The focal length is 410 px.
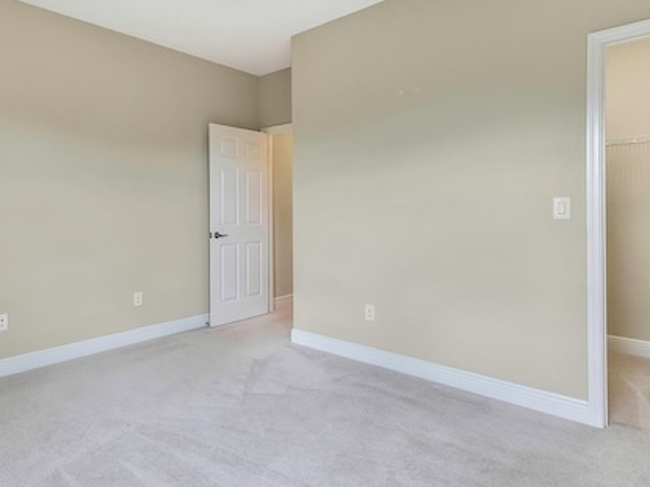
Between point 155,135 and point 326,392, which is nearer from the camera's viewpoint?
point 326,392

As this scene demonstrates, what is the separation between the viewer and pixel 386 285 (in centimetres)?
326

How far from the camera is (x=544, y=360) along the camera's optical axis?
272 centimetres

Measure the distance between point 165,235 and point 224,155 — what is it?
1050 mm

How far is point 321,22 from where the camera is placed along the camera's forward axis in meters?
3.36

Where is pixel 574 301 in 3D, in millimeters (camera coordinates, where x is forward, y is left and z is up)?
(2602, -1343, -306)

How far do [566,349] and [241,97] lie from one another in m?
3.64

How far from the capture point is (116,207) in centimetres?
334

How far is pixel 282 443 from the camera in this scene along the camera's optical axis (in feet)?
7.09

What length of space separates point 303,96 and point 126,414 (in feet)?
9.18

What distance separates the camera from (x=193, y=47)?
3.65 m

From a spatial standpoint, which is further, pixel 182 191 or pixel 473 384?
pixel 182 191

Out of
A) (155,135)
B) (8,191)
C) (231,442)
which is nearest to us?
(231,442)

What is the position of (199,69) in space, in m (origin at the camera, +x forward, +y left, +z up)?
(3.94, 1.29, 1.78)

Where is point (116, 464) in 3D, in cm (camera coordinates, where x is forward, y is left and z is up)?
(186, 98, -103)

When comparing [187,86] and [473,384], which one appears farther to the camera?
[187,86]

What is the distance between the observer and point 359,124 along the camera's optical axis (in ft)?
10.8

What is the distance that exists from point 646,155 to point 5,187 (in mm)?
4939

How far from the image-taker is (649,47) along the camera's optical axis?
11.9 feet

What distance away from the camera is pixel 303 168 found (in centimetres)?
364

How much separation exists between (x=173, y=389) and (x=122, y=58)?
2.76 m

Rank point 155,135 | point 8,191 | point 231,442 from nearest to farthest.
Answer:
point 231,442, point 8,191, point 155,135

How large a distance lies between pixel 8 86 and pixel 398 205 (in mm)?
2983
